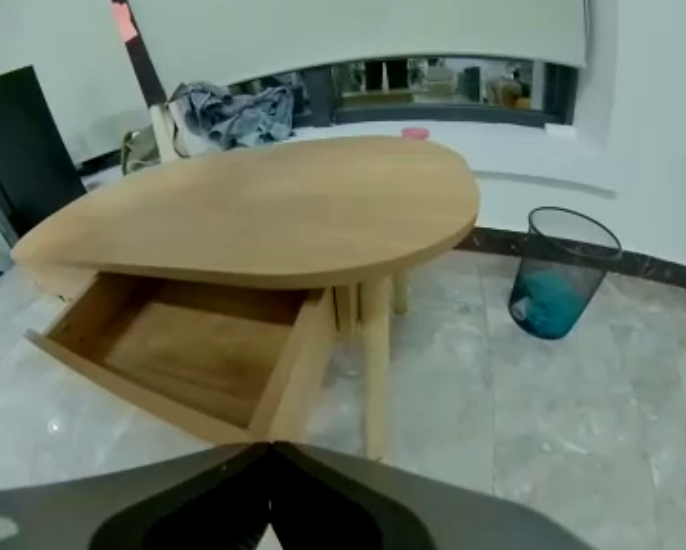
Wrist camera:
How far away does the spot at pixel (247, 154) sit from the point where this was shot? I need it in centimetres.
57.8cm

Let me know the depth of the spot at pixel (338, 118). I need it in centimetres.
109.1cm

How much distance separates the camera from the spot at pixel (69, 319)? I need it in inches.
10.2in

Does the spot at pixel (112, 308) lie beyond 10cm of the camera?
Yes

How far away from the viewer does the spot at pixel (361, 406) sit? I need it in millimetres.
571mm

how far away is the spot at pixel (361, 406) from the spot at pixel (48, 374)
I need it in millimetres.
1018mm

